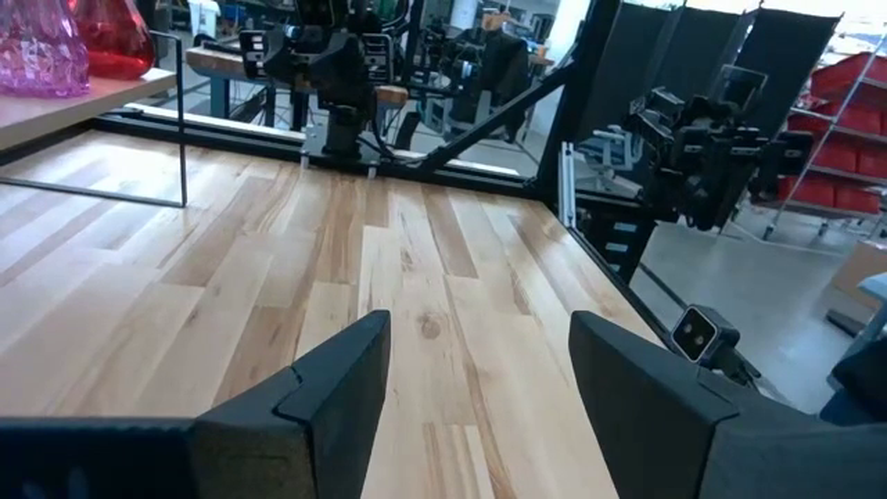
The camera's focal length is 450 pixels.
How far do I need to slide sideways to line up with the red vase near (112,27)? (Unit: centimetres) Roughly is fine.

29 cm to the left

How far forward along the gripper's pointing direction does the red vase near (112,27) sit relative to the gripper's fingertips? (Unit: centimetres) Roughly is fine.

31 cm

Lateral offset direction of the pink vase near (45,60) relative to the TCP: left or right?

left

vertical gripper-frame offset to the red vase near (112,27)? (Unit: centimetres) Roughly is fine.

11 cm up

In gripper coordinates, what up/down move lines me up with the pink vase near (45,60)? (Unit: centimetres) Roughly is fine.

7 cm up

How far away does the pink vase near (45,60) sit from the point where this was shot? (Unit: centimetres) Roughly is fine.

29 cm

